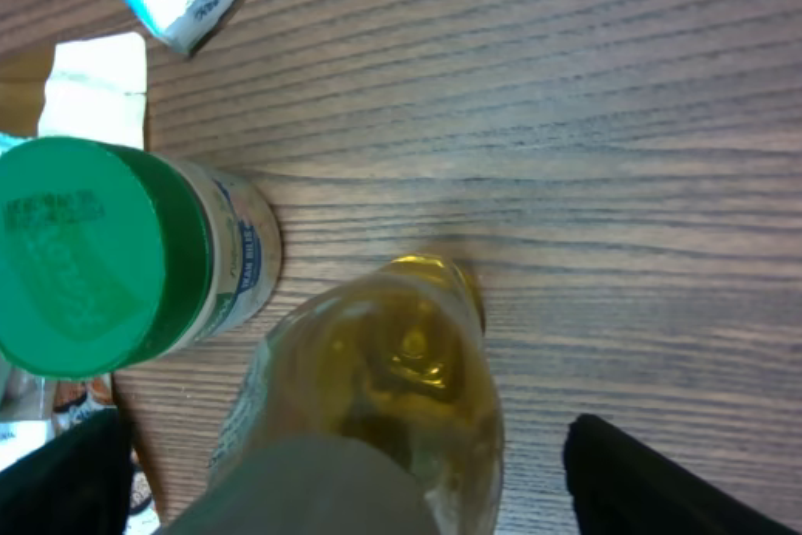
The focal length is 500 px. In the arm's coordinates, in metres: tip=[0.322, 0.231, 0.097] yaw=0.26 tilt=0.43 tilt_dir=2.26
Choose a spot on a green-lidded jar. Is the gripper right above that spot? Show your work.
Green-lidded jar: at (121, 241)
Going straight down, the gripper lands at: (412, 333)
Gap right in the picture: about -0.068 m
Gap up in the picture: about 0.036 m
Picture right, in the arm's axes = (cos(yaw), sin(yaw)) = (cos(0.26), sin(0.26)) = (0.966, 0.257)
Picture up, in the arm's axes = (-sin(yaw), cos(yaw)) = (-0.257, 0.966)
Move = gap right * picture right + gap up * picture up = -0.068 * (0.966, 0.257) + 0.036 * (-0.257, 0.966) = (-0.075, 0.017) m
Goal = tip + move = (0.322, 0.231) + (-0.075, 0.017) = (0.247, 0.248) m
Distance to move = sqrt((-0.075)^2 + 0.017^2) = 0.077 m
Lined up (within 0.02 m)? 0.077 >= 0.02, so no
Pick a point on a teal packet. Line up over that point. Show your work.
Teal packet: at (178, 6)
Going straight down, the gripper lands at: (412, 333)
Gap right in the picture: about -0.088 m
Gap up in the picture: about 0.124 m
Picture right, in the arm's axes = (cos(yaw), sin(yaw)) = (cos(0.26), sin(0.26)) = (0.966, 0.257)
Picture up, in the arm's axes = (-sin(yaw), cos(yaw)) = (-0.257, 0.966)
Move = gap right * picture right + gap up * picture up = -0.088 * (0.966, 0.257) + 0.124 * (-0.257, 0.966) = (-0.117, 0.097) m
Goal = tip + move = (0.322, 0.231) + (-0.117, 0.097) = (0.205, 0.328) m
Distance to move = sqrt((-0.117)^2 + 0.097^2) = 0.152 m
Lined up before moving (within 0.02 m)? 0.152 >= 0.02, so no
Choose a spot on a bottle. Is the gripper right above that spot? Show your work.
Bottle: at (368, 373)
Going straight down, the gripper lands at: (412, 333)
Gap right in the picture: about 0.005 m (measured in the arm's xy plane; from this camera angle, the point appears left of the landing spot)
Gap up in the picture: about 0.019 m (measured in the arm's xy plane; from this camera angle, the point appears below the landing spot)
Picture right, in the arm's axes = (cos(yaw), sin(yaw)) = (cos(0.26), sin(0.26)) = (0.966, 0.257)
Picture up, in the arm's axes = (-sin(yaw), cos(yaw)) = (-0.257, 0.966)
Move = gap right * picture right + gap up * picture up = 0.005 * (0.966, 0.257) + 0.019 * (-0.257, 0.966) = (0.000, 0.020) m
Goal = tip + move = (0.322, 0.231) + (0.000, 0.020) = (0.322, 0.251) m
Distance to move = sqrt(0.000^2 + 0.020^2) = 0.02000 m
Lined up (within 0.02 m)? 0.02000 >= 0.02, so no
